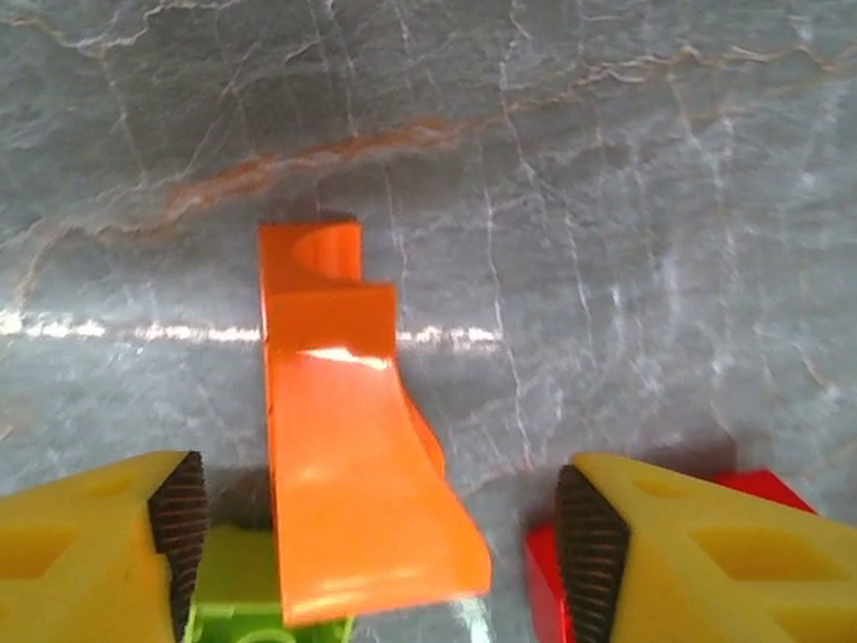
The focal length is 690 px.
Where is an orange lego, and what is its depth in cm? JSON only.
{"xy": [345, 455], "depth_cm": 10.8}
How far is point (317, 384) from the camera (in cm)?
10.3
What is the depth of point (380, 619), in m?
0.165
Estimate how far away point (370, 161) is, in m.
0.126
